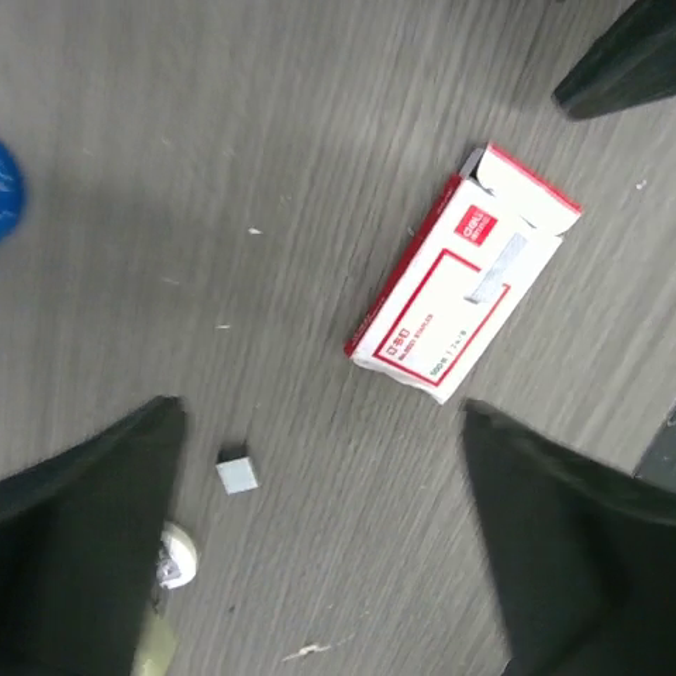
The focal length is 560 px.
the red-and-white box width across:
3.9 cm.
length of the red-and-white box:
7.6 cm.
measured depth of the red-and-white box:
16.6 cm.
